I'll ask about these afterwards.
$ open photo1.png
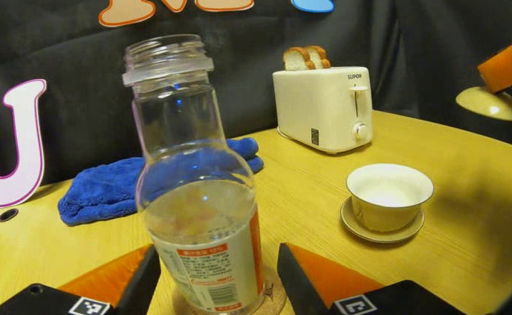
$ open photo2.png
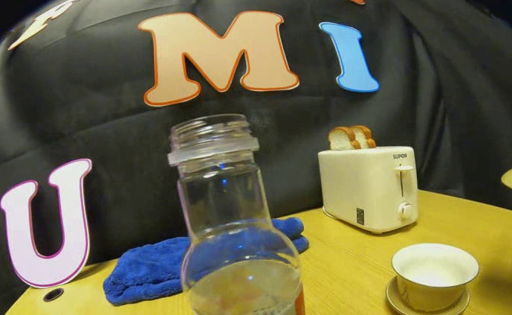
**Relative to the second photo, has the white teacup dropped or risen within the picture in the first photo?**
risen

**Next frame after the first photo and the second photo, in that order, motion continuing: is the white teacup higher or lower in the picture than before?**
lower

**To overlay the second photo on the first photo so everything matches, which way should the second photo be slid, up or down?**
up

